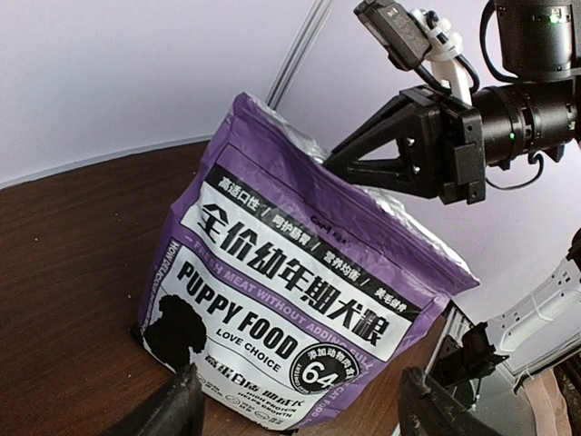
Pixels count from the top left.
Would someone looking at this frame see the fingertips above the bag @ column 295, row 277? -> No.
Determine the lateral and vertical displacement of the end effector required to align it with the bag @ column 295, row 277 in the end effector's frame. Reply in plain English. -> The sideways and vertical offset from the gripper's axis to the bag @ column 295, row 277 is 5 mm left and 54 mm down.
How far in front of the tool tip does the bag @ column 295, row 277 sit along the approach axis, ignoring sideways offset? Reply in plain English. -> For the fingertips to be even with the bag @ column 295, row 277, the arm must advance 148 mm.
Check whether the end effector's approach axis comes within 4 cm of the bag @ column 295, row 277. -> No
